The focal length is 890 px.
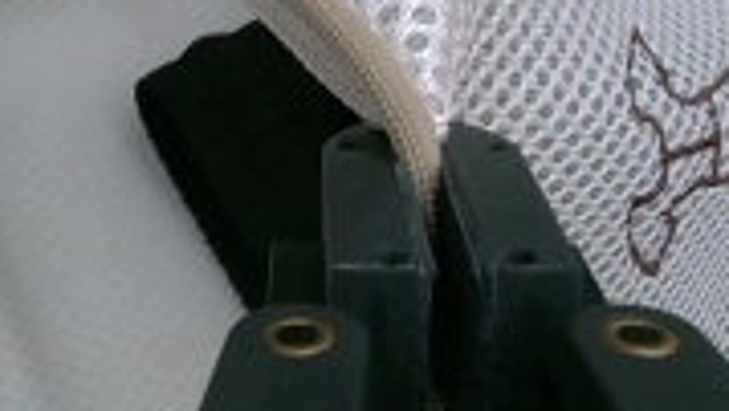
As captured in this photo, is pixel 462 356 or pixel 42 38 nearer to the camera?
pixel 462 356

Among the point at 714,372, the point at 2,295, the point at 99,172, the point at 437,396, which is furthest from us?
the point at 99,172

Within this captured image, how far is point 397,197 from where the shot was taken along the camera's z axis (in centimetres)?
9.2

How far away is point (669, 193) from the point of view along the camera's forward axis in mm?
200

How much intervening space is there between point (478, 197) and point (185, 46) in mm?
179

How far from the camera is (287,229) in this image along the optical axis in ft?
0.77

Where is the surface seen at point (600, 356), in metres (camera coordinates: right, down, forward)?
(0.018, 0.011, 0.070)

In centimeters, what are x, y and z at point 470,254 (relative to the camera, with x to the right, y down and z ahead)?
(1.0, 0.4, 8.2)

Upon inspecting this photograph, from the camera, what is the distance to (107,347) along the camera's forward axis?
210 mm

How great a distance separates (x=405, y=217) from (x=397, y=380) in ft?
0.05

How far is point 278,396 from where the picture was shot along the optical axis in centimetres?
6.5

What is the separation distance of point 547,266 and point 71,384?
0.507 ft

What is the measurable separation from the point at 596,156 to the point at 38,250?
5.21 inches

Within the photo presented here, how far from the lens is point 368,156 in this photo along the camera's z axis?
0.344 ft

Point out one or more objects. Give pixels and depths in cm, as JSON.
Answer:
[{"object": "dark garment", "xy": [238, 128], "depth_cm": 24.1}]

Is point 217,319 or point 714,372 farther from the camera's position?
point 217,319

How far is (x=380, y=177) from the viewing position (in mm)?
97

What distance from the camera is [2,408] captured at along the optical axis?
0.20 meters
